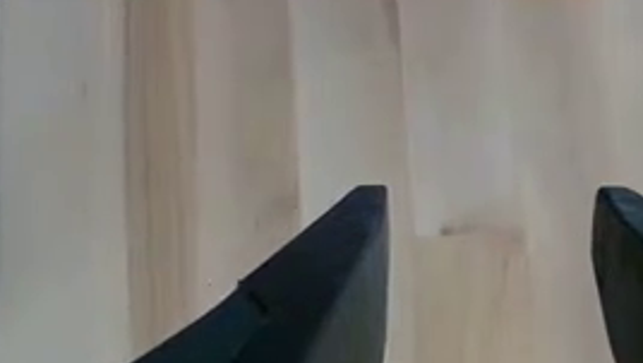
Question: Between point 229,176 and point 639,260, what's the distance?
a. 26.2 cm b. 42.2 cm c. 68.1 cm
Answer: a

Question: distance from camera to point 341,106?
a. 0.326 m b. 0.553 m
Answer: a

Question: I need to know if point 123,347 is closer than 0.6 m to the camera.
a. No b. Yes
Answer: b

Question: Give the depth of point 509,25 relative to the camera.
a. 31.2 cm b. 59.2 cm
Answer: a

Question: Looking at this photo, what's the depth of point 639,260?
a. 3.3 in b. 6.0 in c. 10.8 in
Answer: a

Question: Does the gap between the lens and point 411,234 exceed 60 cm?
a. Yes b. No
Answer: b

